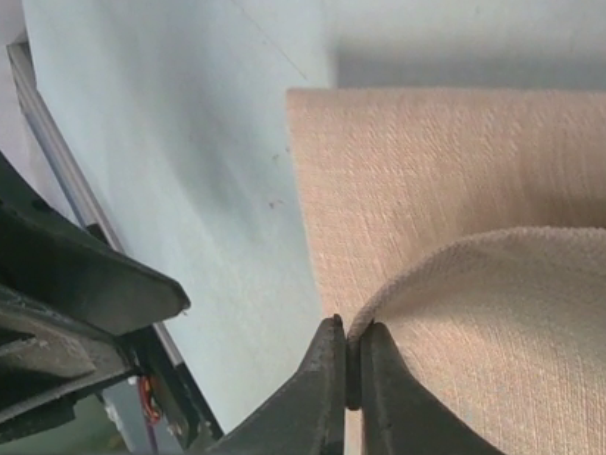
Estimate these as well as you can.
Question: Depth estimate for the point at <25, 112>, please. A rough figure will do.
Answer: 66 centimeters.

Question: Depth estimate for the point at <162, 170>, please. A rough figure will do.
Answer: 35 centimeters.

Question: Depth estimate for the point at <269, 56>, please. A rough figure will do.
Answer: 21 centimeters.

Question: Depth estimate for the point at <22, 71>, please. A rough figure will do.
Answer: 63 centimeters.

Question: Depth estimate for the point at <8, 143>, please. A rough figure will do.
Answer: 74 centimeters.

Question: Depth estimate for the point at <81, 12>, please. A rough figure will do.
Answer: 38 centimeters.

